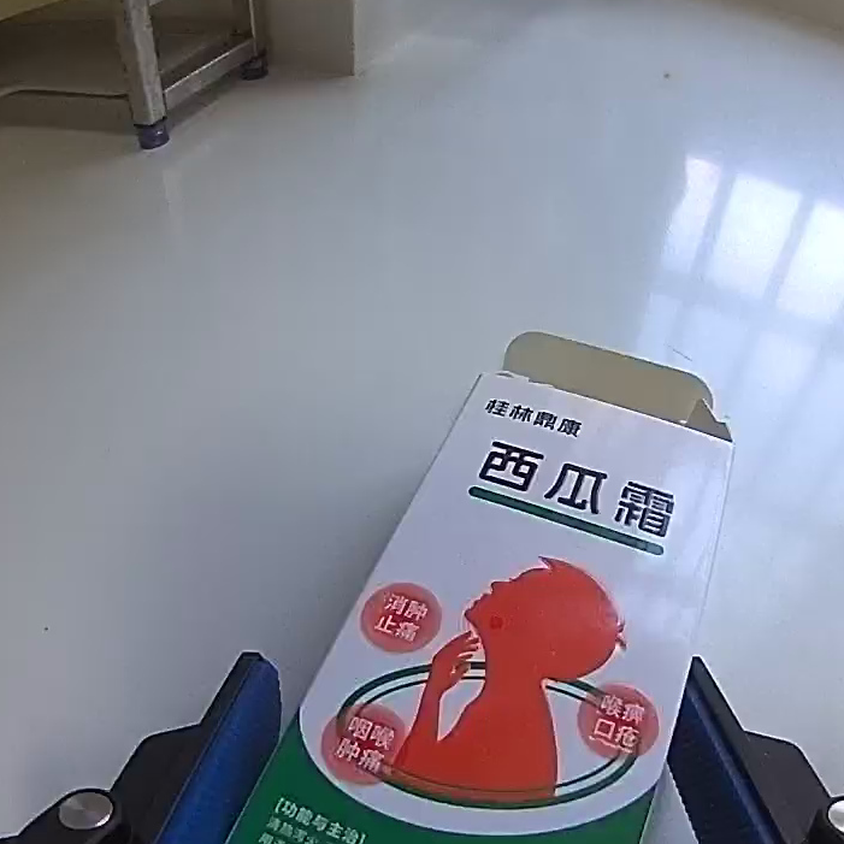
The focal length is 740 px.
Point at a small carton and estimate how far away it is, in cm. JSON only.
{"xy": [460, 781], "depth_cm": 8.9}
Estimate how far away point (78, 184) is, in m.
0.231
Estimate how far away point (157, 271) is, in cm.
19.9
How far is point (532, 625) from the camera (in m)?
0.103
